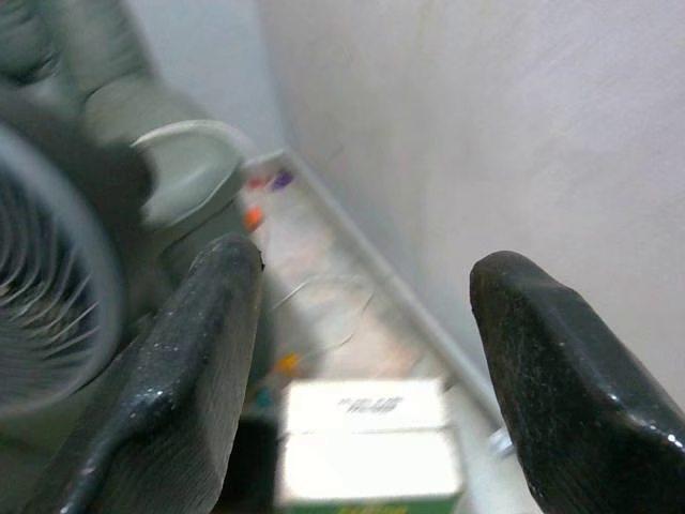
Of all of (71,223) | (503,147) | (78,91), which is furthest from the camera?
(78,91)

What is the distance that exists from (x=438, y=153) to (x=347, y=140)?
1.161ft

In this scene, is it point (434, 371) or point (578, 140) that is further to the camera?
point (434, 371)

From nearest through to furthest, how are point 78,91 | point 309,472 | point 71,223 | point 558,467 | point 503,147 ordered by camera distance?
point 558,467 → point 71,223 → point 503,147 → point 309,472 → point 78,91

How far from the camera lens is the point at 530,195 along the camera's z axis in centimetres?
53.3

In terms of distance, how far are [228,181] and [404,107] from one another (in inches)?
12.31

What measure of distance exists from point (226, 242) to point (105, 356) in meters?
0.289

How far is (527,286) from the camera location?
7.7cm

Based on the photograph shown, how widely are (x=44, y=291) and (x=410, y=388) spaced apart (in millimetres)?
608

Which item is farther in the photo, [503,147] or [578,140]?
[503,147]

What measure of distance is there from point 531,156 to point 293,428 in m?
0.548

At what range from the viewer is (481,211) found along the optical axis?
0.633 meters

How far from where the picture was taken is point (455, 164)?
2.128 feet

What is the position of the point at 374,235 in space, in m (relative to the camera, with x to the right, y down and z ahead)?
(0.078, -0.039, 1.069)

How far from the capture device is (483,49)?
1.688 feet

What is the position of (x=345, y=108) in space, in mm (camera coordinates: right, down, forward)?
(7, -306, 937)

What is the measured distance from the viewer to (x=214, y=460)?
0.222ft

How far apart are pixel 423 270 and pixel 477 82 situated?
0.430 meters

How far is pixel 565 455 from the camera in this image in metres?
0.063

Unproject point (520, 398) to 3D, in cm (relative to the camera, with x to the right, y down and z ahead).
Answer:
(3.1, 2.6, 7.5)

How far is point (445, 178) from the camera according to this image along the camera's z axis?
687 millimetres

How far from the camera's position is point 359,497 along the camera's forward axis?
64.5 centimetres
